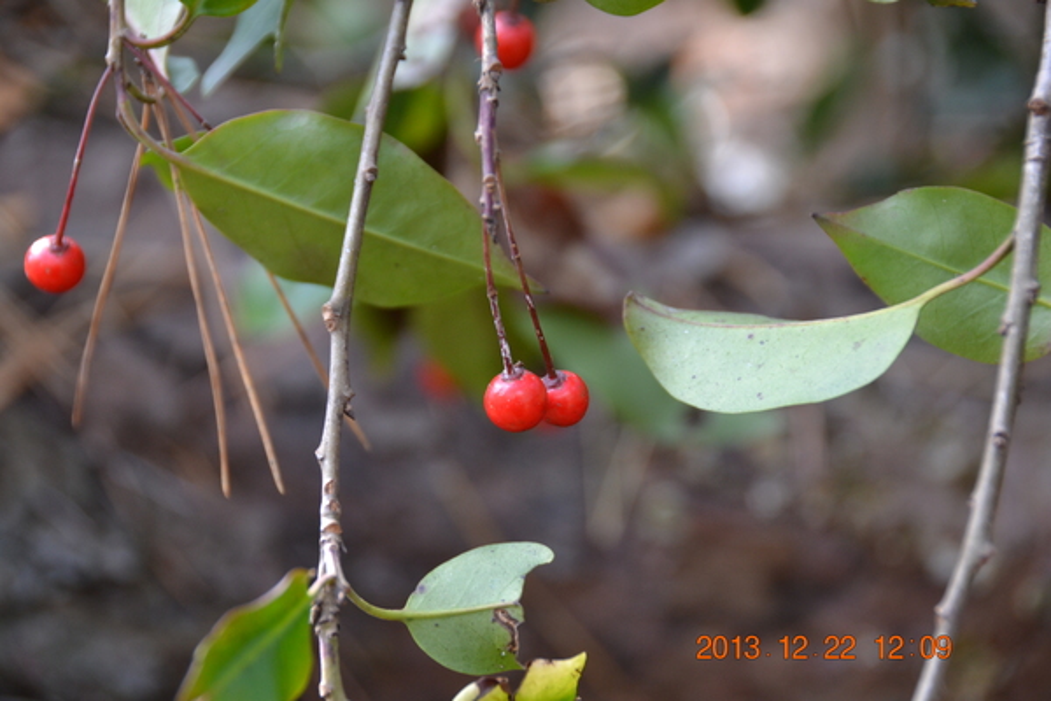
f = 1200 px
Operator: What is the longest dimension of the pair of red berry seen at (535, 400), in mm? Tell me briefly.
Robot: I'd guess 14 millimetres.
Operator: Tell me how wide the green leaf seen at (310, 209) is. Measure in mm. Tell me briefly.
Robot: About 22 millimetres, judging by the image.
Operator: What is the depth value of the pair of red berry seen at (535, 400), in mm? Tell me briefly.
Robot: Roughly 157 millimetres from the viewpoint.
